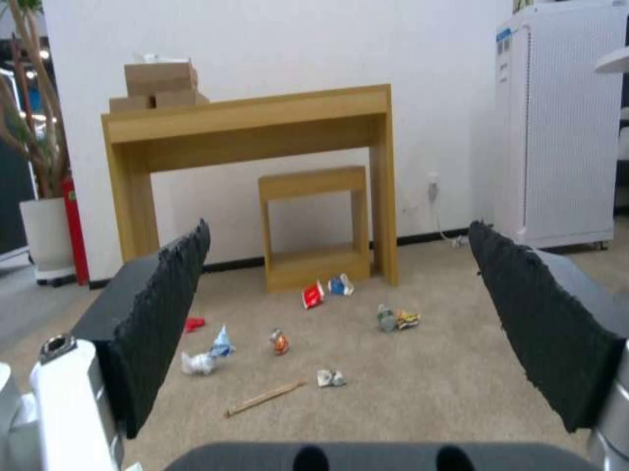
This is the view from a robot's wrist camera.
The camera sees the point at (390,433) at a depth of 0.81 m.
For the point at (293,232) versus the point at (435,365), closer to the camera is the point at (435,365).
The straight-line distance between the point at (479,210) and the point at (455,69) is 0.77 m.
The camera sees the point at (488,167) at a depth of 2.25 m.
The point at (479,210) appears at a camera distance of 2.29 m.
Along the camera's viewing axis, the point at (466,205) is 2.28 m out.
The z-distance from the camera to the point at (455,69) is 2.14 m.
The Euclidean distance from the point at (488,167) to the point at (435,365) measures 1.63 m.
